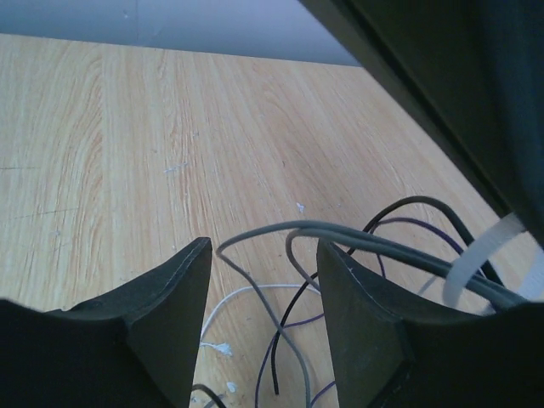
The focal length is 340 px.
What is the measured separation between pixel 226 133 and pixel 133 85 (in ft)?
0.410

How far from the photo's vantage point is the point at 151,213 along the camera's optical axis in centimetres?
27.9

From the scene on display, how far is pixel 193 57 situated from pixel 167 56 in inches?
1.40

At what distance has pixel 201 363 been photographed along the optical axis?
216mm

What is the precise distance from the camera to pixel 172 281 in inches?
3.65

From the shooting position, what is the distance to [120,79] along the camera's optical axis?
1.253 feet

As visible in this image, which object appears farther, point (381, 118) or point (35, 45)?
point (381, 118)

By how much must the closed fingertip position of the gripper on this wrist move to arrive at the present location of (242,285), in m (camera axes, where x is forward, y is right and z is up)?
(0.111, -0.019, -0.044)

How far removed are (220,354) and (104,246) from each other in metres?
0.117

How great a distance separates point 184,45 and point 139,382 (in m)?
0.533

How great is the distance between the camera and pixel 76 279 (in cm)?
22.9

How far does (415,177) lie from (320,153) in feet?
0.414

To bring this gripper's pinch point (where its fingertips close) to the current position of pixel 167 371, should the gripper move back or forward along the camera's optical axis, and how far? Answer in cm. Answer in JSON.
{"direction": "back", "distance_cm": 6.5}

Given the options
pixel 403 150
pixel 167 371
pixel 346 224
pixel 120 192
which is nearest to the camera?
pixel 167 371

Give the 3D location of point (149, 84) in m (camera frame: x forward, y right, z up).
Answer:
(0.390, -0.147, 0.143)

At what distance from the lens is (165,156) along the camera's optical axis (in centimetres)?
32.3

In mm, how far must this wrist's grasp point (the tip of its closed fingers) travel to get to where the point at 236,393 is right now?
120

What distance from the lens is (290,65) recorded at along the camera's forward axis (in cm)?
51.7

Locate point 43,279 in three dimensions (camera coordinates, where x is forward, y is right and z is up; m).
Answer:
(0.223, -0.156, -0.050)

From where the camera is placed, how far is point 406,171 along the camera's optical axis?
41.7cm

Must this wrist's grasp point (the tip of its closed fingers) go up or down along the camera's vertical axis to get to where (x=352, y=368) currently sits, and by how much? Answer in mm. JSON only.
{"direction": "down", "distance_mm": 26}

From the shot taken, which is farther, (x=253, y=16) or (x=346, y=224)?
(x=253, y=16)

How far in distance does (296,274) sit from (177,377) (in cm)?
19.1

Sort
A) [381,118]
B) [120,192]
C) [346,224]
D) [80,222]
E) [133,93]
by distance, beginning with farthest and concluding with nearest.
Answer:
[381,118] > [133,93] > [346,224] > [120,192] > [80,222]

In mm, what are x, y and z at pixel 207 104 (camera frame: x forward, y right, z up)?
(396, -79, 121)

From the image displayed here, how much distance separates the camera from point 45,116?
0.315 meters

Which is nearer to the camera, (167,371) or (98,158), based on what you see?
(167,371)
